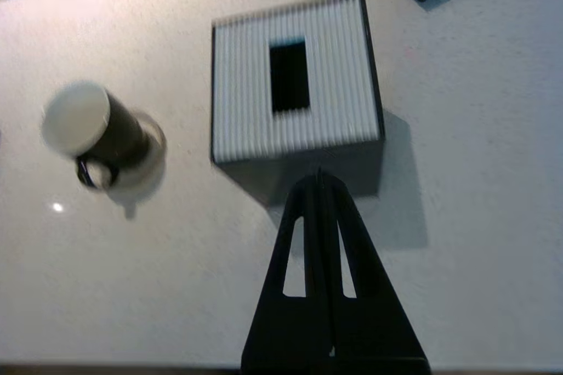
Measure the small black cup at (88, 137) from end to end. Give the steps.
True span ≈ 8.1 cm
Opposite edges: (67, 156), (123, 106)
Span in the image = sqrt((123 - 67)^2 + (156 - 106)^2) = 75 px
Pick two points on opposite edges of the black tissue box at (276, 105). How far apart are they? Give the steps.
True span ≈ 12.8 cm
Opposite edges: (212, 112), (379, 94)
Span in the image = sqrt((379 - 212)^2 + (112 - 94)^2) = 168 px
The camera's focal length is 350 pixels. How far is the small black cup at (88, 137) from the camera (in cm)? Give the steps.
Distance = focal length * true span / span in the image = 350 * 8.1 / 75 = 37.8 cm
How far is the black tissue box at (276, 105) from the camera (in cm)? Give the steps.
Distance = focal length * true span / span in the image = 350 * 12.8 / 168 = 26.7 cm
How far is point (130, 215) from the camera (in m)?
0.45
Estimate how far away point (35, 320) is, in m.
0.44
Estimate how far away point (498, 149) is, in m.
0.37
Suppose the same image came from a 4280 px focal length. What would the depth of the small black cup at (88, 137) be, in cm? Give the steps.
Distance = focal length * true span / span in the image = 4280 * 8.1 / 75 = 462.2 cm
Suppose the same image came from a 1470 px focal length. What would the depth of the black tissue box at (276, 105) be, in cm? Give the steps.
Distance = focal length * true span / span in the image = 1470 * 12.8 / 168 = 112.0 cm
